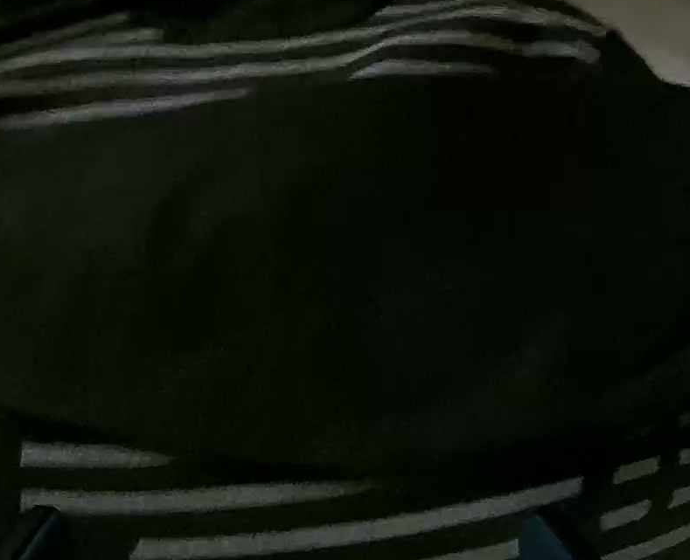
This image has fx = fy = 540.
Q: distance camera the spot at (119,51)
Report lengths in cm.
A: 21.6 cm.
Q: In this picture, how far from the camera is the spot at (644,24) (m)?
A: 0.335 m.
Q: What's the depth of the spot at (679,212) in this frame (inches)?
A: 8.3 in.
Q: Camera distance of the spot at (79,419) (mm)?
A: 156 mm.
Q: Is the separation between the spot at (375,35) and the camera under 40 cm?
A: Yes.
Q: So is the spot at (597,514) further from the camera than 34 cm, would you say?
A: No.
